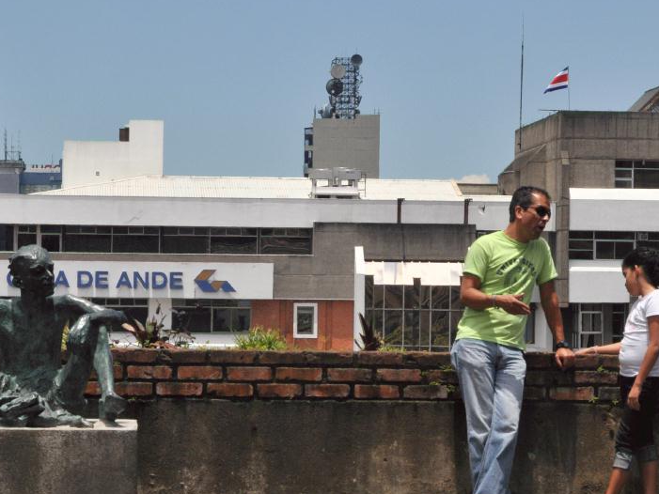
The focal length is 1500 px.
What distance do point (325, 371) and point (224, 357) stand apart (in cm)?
60

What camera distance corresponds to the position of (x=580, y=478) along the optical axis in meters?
8.91

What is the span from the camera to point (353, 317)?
69772 millimetres

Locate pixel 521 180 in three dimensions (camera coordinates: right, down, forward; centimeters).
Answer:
(946, -327, 7413)

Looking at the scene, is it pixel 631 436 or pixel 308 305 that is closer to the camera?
pixel 631 436

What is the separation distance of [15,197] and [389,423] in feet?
216

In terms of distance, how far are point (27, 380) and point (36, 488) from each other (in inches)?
25.9

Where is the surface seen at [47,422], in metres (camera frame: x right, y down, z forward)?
(-1.49, 0.93, 7.96)

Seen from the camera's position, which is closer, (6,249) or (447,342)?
(447,342)

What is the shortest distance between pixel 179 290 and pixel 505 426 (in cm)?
6415

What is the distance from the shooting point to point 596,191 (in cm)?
6740

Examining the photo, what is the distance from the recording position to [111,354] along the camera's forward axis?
27.5 ft

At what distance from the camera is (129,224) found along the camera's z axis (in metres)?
72.8

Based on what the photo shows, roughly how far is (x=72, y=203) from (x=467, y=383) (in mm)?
65826

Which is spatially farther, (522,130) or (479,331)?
(522,130)

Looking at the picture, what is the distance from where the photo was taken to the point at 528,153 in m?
72.9

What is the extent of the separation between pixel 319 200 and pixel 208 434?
6278 centimetres

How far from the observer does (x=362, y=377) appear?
887 cm

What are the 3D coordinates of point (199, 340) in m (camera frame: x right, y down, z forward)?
(-6.17, 4.45, 71.53)

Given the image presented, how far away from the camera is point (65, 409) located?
8195mm

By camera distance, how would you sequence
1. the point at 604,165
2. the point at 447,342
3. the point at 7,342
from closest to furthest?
the point at 7,342 → the point at 447,342 → the point at 604,165

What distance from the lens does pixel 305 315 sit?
237 ft

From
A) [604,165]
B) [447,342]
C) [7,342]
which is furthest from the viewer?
[604,165]
